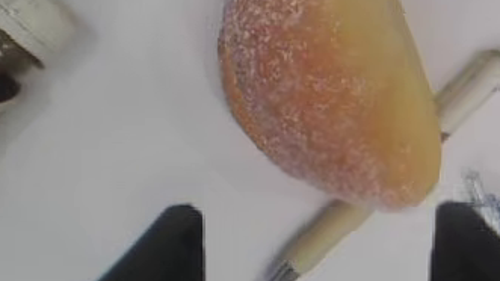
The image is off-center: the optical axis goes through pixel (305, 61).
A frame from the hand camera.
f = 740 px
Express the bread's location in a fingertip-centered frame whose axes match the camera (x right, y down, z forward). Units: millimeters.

5, -35, 99

